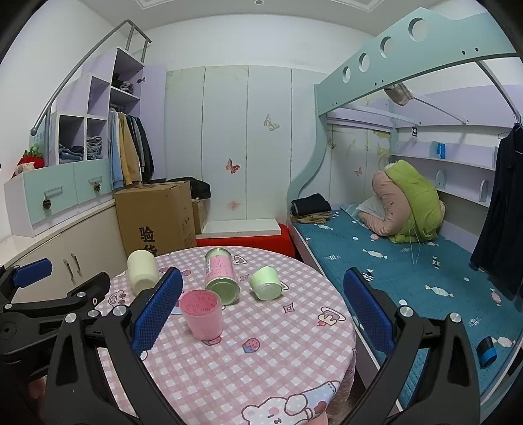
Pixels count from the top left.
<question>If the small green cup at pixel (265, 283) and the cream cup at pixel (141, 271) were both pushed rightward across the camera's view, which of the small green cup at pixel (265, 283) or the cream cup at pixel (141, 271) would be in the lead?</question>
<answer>The small green cup</answer>
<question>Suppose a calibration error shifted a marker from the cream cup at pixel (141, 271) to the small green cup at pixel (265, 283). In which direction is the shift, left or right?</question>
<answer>Right</answer>
